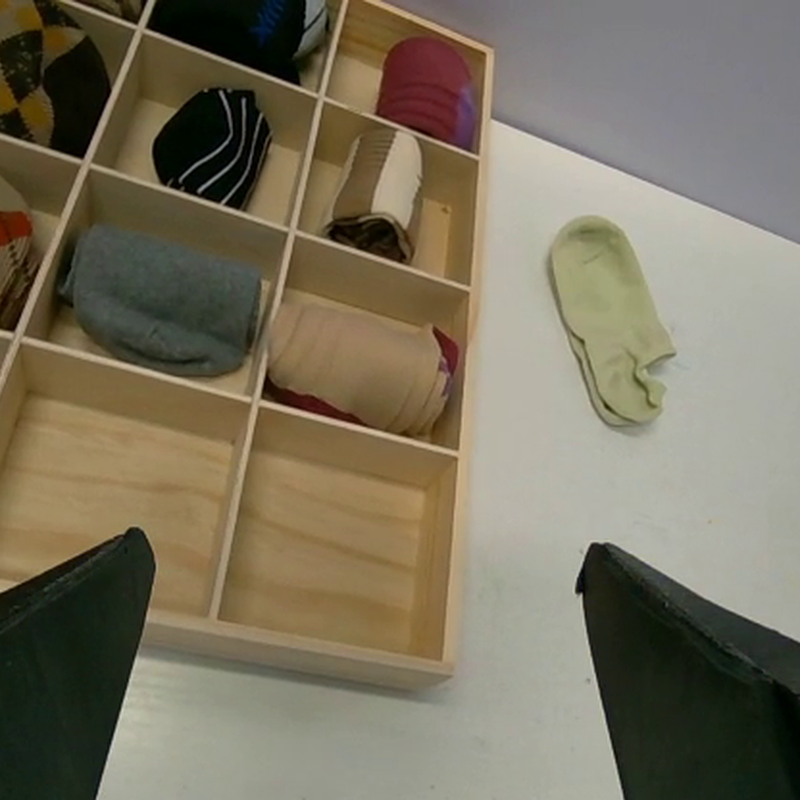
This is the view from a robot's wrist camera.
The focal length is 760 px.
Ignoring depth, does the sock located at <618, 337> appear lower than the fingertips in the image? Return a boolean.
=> False.
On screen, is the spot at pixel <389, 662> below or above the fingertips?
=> In the photo, the spot at pixel <389, 662> is below the fingertips.
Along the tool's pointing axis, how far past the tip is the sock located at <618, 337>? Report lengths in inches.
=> The sock located at <618, 337> lies ahead of the gripper tips, along the gripper axis, by 12.6 in.
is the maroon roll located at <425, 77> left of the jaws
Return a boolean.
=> False
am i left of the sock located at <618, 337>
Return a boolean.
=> True
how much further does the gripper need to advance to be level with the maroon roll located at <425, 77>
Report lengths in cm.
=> The approach-axis offset between the TCP and the maroon roll located at <425, 77> is 42.7 cm.
